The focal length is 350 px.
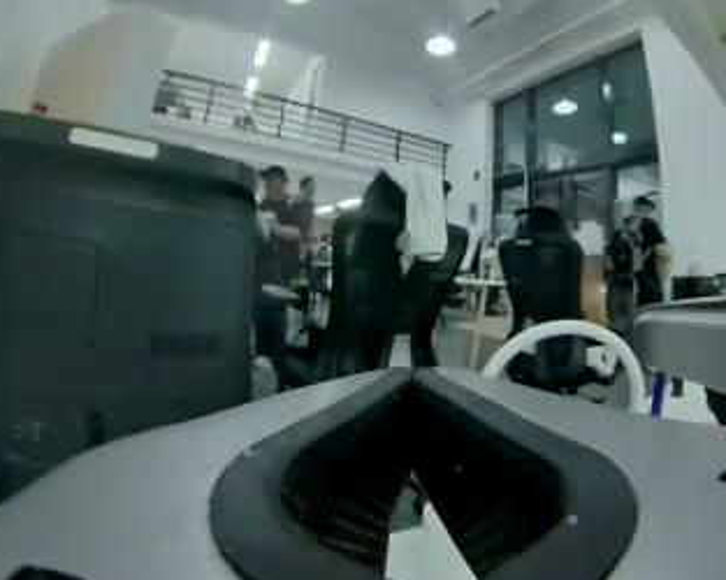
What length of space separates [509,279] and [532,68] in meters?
5.322

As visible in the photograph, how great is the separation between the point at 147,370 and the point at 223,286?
19.0 centimetres

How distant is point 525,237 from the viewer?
57.47 inches

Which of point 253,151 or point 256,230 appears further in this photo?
point 253,151

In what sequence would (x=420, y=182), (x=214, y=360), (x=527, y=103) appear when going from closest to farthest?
(x=214, y=360)
(x=420, y=182)
(x=527, y=103)

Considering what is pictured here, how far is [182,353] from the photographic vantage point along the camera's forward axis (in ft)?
1.931

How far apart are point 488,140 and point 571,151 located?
1.745 metres

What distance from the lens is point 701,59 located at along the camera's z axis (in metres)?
1.398

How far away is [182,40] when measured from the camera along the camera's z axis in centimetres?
449.8

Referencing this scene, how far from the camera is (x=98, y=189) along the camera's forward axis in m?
0.479

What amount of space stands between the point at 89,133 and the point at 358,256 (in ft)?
2.403

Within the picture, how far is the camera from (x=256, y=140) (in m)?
5.348

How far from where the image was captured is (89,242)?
486mm

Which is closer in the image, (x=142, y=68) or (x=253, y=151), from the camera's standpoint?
(x=142, y=68)

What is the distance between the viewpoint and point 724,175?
2.581 metres

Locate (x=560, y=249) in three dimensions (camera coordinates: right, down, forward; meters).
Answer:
(0.812, -0.140, 1.323)

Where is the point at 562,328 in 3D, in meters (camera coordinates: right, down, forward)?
(0.213, 0.050, 0.354)

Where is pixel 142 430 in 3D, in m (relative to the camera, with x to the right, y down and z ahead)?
(-0.368, 0.250, 0.562)

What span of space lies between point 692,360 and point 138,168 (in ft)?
2.108

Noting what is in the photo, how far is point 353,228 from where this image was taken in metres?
0.989

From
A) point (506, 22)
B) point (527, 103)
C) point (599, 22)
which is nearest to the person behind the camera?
point (599, 22)

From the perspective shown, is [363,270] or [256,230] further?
[363,270]

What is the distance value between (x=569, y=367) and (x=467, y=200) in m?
5.502
